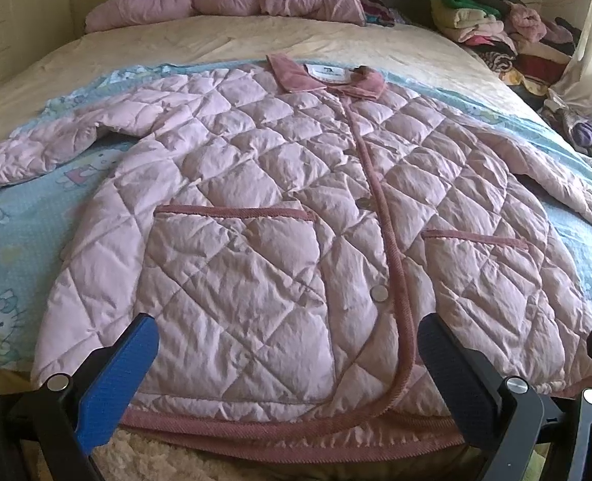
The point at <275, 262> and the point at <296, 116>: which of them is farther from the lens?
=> The point at <296, 116>
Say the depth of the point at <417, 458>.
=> Approx. 20.5cm
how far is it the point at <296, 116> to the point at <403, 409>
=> Approx. 40.0cm
